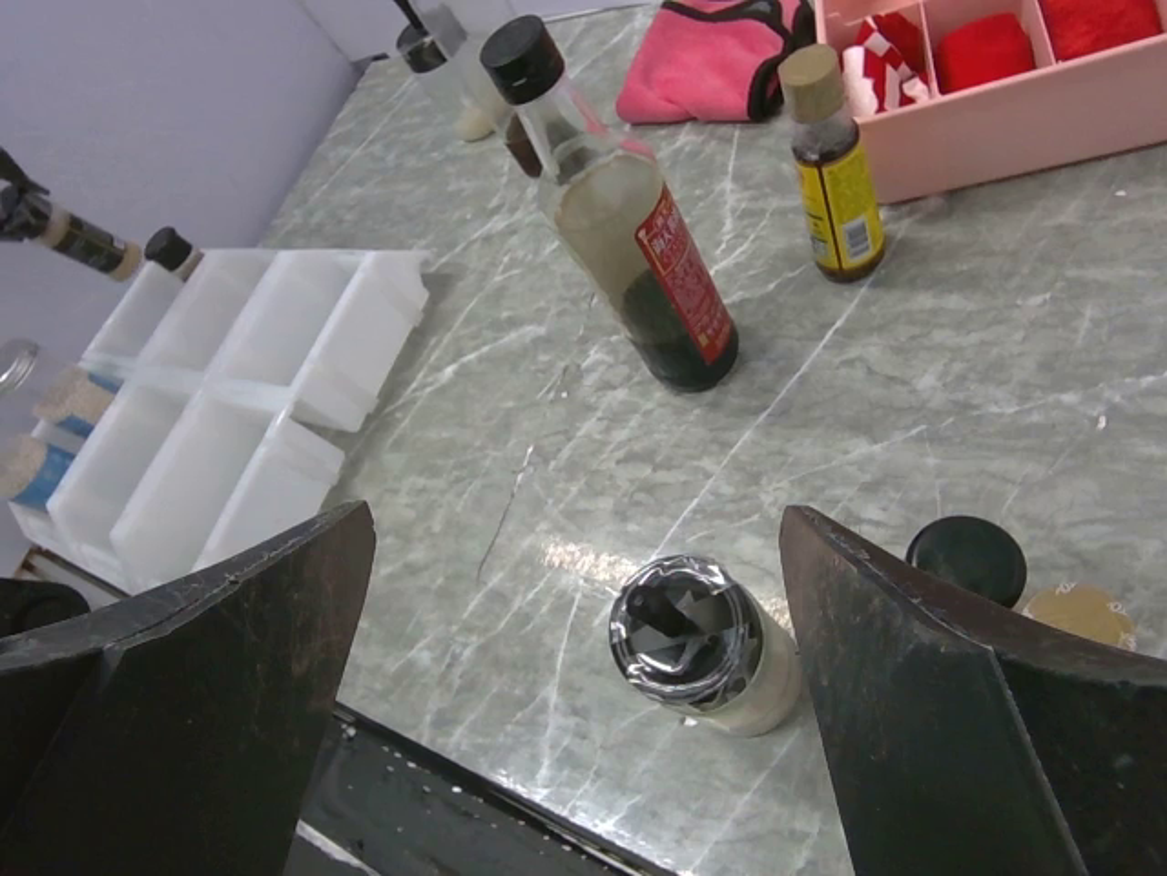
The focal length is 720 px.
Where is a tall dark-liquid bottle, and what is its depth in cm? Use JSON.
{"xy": [606, 199], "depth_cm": 34.7}
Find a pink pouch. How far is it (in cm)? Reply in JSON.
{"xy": [706, 62], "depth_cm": 60.9}
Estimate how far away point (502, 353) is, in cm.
58.0
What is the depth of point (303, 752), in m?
0.116
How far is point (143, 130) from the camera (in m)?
0.777
